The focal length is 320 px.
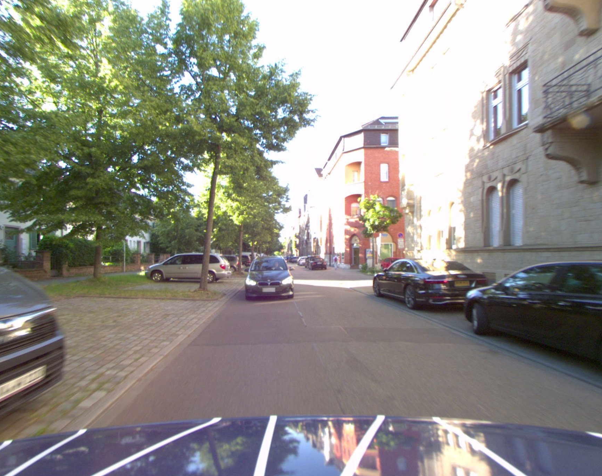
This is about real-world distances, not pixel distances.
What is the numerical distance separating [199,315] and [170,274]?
9.94m

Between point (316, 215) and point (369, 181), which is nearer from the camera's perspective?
point (369, 181)

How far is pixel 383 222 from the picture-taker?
28.5 m

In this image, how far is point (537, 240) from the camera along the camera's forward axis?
380 inches

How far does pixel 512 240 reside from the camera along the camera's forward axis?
428 inches

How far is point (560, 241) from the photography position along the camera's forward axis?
8.95 metres

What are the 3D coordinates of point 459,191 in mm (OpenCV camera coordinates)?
(6580, -1905, 14168)

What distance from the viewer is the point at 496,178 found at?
37.4 feet

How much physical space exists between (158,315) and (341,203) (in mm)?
31976

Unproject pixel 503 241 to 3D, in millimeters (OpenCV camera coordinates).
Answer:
(6530, 162, 10973)

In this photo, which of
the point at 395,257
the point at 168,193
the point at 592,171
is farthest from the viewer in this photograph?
the point at 395,257

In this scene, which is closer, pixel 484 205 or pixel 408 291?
pixel 408 291

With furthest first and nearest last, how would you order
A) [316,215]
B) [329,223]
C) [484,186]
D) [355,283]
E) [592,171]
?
1. [316,215]
2. [329,223]
3. [355,283]
4. [484,186]
5. [592,171]

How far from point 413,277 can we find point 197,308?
6.71 meters

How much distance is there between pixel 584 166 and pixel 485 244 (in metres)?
4.37

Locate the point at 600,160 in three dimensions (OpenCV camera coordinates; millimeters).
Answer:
(6735, -1710, 7960)

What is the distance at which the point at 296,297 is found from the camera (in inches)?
511

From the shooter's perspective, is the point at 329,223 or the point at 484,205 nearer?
the point at 484,205

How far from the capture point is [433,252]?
16.1 metres

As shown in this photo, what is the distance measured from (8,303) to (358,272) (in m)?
29.1

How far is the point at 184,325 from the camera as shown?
742 centimetres

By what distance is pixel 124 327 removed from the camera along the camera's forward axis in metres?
7.04

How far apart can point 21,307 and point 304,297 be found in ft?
34.8
